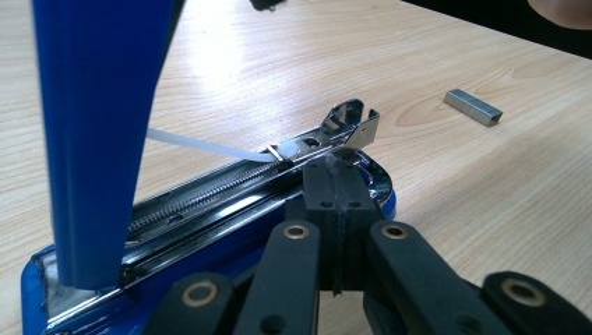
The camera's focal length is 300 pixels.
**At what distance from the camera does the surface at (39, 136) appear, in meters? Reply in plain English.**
It's about 0.163 m away.

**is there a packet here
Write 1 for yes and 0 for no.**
0

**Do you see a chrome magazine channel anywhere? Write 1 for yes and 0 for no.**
1

